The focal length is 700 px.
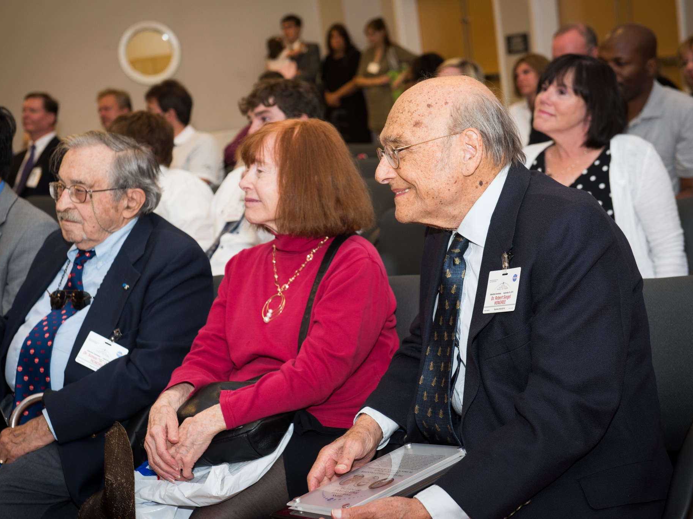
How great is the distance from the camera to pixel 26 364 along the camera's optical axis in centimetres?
232

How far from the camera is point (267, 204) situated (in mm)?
2095

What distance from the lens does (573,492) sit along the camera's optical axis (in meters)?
1.39

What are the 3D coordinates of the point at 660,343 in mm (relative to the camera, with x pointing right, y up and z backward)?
(795, -214, -1789)

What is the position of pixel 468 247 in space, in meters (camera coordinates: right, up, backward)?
(0.28, 0.03, -1.63)

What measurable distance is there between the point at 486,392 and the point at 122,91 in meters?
6.66

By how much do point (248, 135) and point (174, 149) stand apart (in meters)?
3.19

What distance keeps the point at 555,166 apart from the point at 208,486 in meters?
2.03

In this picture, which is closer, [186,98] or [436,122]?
[436,122]

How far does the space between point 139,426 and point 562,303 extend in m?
1.28

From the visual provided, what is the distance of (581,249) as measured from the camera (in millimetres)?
1375

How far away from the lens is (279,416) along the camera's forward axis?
5.97ft

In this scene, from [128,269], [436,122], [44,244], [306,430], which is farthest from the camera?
[44,244]

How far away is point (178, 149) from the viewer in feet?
17.8

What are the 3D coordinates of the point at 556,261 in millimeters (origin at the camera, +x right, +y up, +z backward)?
(411, -4, -1382)

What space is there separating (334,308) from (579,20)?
7.93 m

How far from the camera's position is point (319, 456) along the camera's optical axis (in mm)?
1600

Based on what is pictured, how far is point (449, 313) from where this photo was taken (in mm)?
1626

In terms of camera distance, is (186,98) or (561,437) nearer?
(561,437)

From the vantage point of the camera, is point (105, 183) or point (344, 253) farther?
point (105, 183)

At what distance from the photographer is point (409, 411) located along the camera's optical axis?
5.50 feet

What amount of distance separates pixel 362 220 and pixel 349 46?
7943mm

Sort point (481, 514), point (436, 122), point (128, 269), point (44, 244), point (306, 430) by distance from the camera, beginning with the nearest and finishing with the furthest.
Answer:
point (481, 514), point (436, 122), point (306, 430), point (128, 269), point (44, 244)
